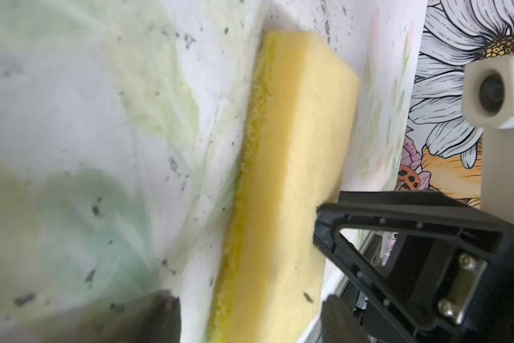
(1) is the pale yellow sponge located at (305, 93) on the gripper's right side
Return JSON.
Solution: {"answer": true}
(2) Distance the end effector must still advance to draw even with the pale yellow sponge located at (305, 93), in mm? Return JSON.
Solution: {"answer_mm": 43}
